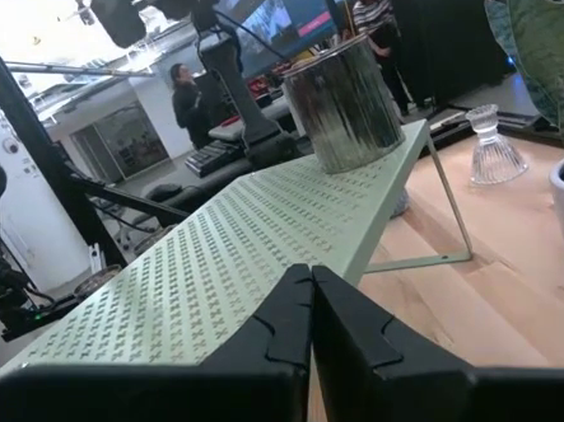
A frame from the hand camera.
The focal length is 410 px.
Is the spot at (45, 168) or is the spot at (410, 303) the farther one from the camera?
The spot at (45, 168)
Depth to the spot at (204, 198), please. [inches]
Approximately 42.2 inches
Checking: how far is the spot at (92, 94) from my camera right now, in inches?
Approximately 164.5 inches
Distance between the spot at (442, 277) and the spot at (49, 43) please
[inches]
Approximately 185.4 inches
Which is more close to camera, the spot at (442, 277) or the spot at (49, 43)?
The spot at (442, 277)
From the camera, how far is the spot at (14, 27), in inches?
Approximately 153.0 inches
